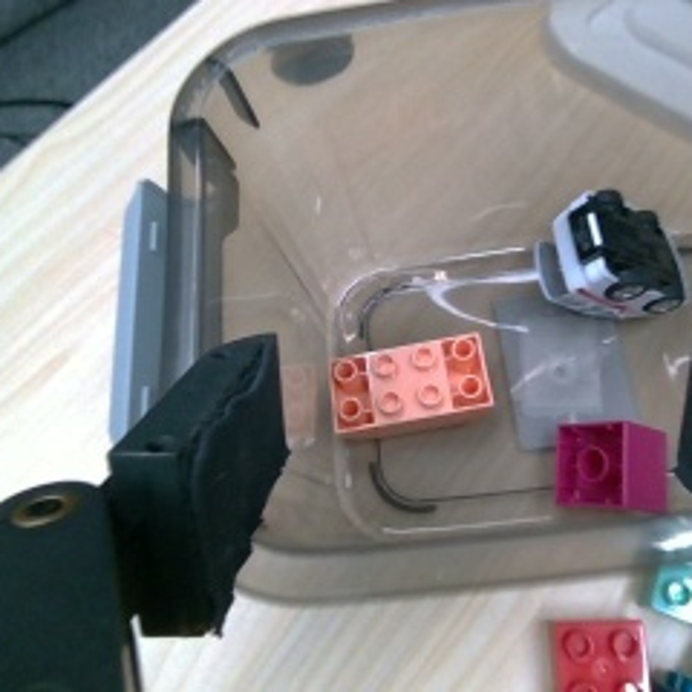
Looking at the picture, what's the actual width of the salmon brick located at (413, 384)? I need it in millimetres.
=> Roughly 33 millimetres.
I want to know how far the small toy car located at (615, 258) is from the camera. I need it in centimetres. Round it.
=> That's 23 centimetres.
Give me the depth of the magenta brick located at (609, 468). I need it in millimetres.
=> The magenta brick located at (609, 468) sits about 233 millimetres away.
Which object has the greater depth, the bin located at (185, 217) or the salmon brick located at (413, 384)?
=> The salmon brick, I'd say.
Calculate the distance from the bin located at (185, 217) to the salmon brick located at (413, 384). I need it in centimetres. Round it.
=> Around 11 centimetres, point to point.
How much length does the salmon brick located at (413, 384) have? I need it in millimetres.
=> 61 millimetres or so.
